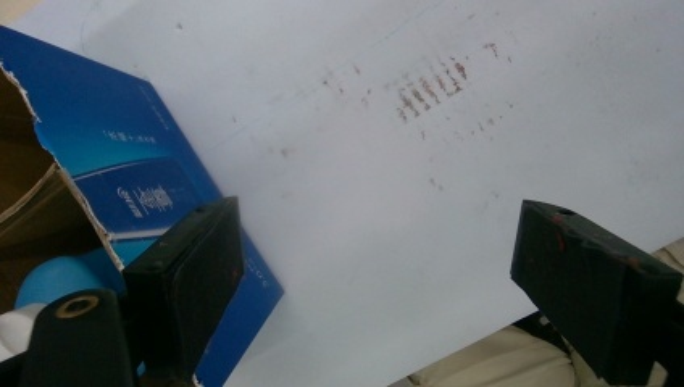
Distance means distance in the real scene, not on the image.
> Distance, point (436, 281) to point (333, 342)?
118 mm
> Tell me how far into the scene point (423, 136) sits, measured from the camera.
324 mm
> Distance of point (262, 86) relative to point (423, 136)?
159 mm
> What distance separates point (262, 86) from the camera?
331 mm
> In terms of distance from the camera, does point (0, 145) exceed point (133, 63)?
No
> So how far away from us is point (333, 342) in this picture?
345 mm
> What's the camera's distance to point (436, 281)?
334 mm
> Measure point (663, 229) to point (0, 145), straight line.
566 mm
